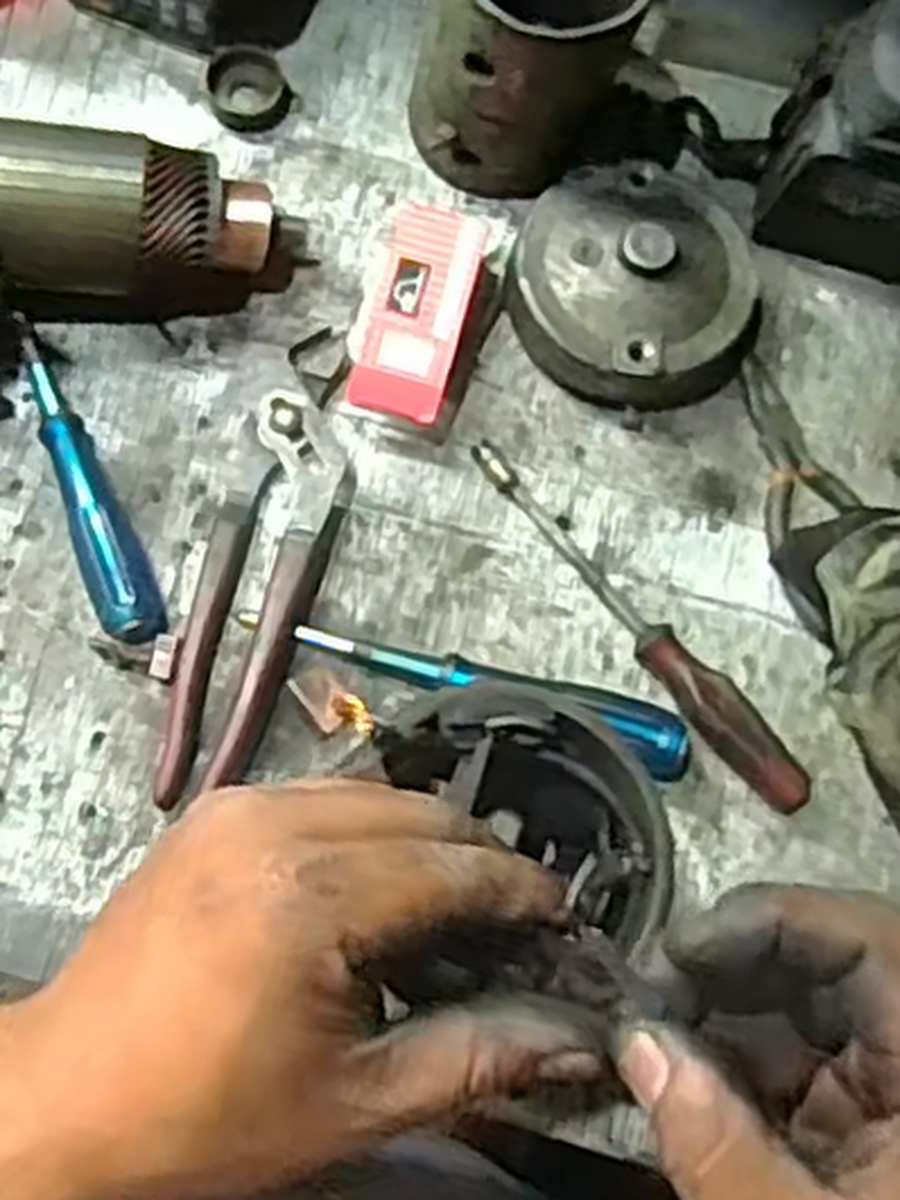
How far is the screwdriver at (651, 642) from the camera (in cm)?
57.7
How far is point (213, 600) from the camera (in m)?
0.57
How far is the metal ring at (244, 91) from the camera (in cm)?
65.3
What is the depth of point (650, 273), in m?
0.58
